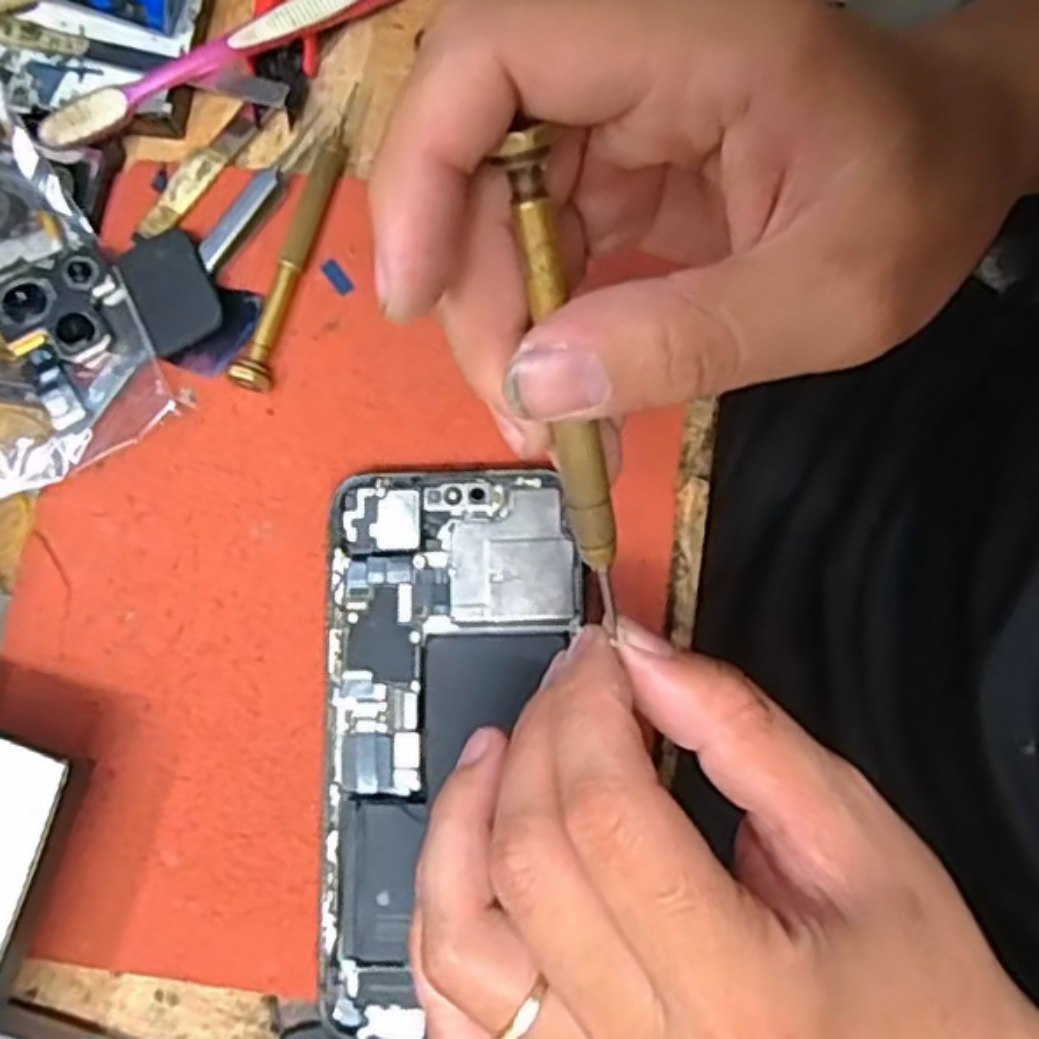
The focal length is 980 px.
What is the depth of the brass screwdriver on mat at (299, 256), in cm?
32.8
